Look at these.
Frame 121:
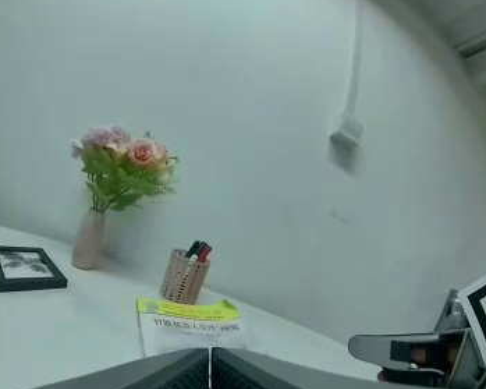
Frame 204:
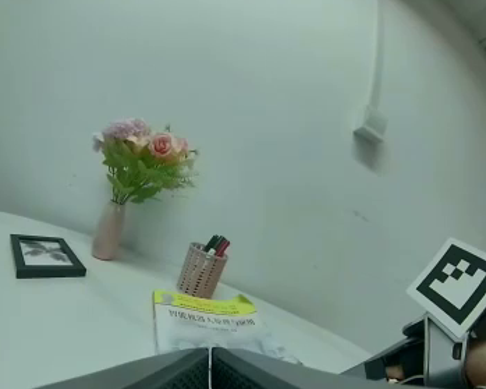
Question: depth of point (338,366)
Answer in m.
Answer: 0.301

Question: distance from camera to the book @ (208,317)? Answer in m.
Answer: 0.290

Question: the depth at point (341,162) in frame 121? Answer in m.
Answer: 0.681

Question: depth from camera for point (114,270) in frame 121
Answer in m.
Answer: 0.406

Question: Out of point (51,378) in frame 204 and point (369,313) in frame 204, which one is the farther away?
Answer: point (369,313) in frame 204

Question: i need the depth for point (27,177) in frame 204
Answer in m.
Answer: 0.459

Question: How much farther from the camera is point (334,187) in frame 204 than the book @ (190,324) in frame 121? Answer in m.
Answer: 0.338

